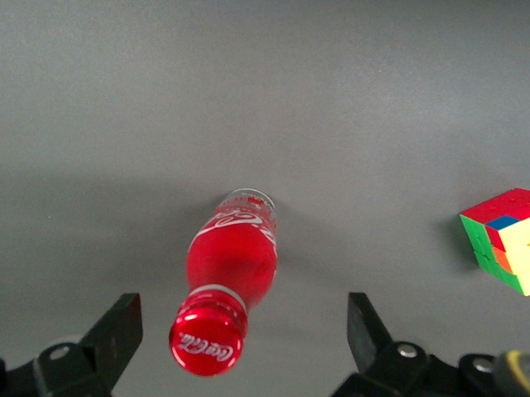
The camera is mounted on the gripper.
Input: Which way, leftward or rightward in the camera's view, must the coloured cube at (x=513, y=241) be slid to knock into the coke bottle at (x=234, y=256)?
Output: leftward
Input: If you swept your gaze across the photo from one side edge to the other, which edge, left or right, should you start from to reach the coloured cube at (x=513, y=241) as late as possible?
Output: left
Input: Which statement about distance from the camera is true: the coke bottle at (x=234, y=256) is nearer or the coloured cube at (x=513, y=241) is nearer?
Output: the coke bottle is nearer
